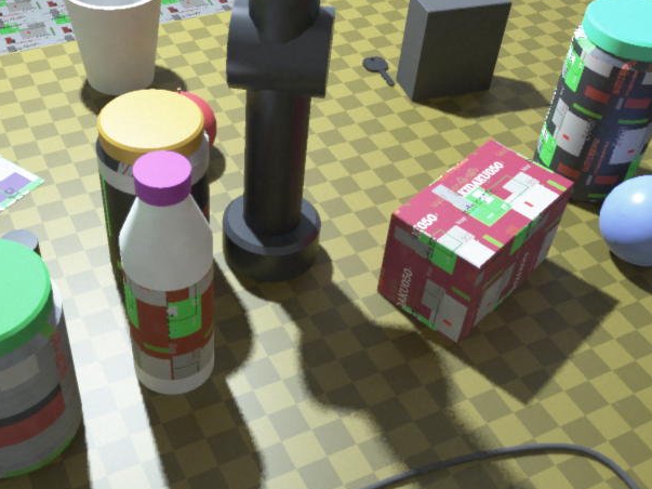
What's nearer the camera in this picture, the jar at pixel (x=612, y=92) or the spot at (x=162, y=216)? the spot at (x=162, y=216)
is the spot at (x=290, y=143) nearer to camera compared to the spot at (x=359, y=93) yes
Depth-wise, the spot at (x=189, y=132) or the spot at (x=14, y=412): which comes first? the spot at (x=14, y=412)
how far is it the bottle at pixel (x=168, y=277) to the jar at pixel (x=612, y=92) 36.2 centimetres
